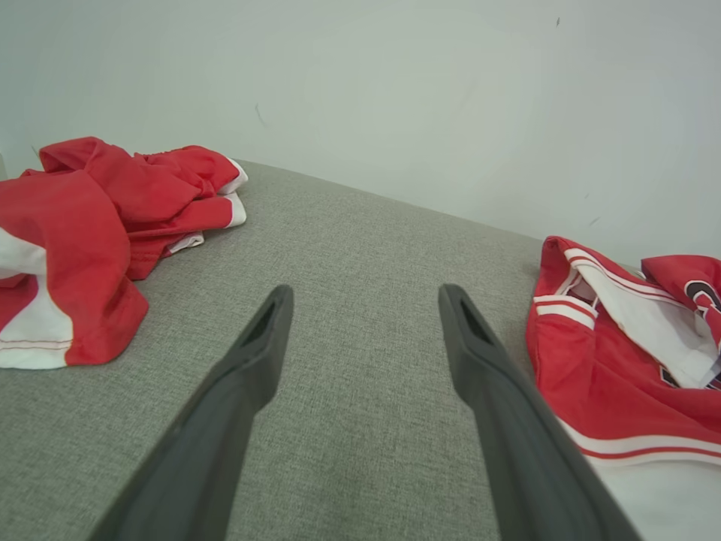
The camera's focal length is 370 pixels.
The surface at x=485, y=297 lies at roughly 275 millimeters from the camera.
The surface at x=256, y=234 has a depth from the camera of 288 millimeters.
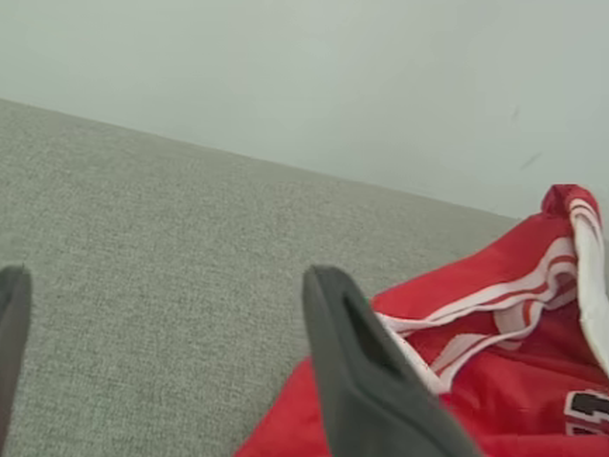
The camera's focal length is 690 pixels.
The surface at x=391, y=118 lies at roughly 604 millimeters from the camera.
The surface at x=10, y=305 has a depth from the camera of 89 millimeters.
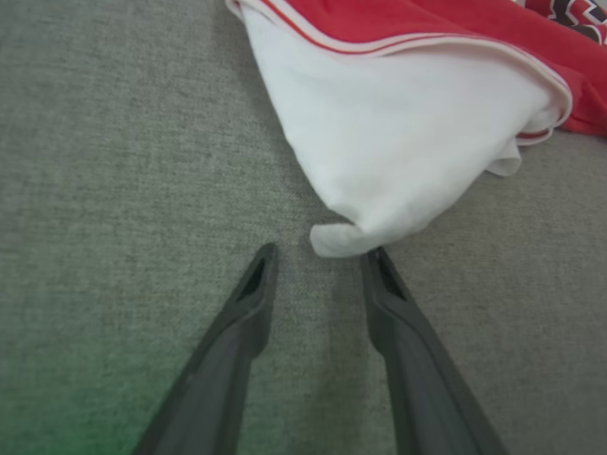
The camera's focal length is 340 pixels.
The surface at x=602, y=72 lies at roughly 169 millimeters from the camera.
The surface at x=23, y=197 has a depth from the camera of 83 millimeters.
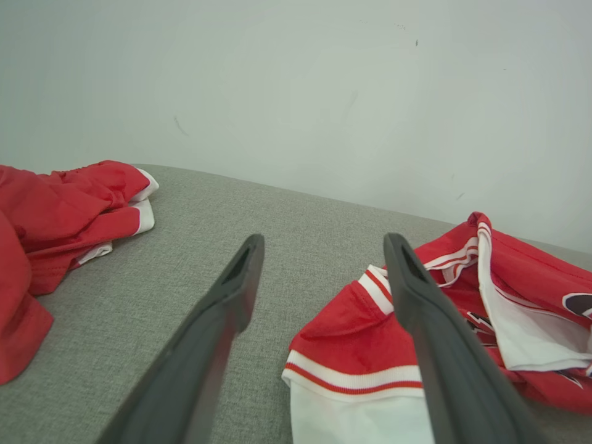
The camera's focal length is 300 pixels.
The surface at x=407, y=95 lies at roughly 494 millimeters from the camera.
The surface at x=12, y=95 has a depth from the camera of 566 millimeters.
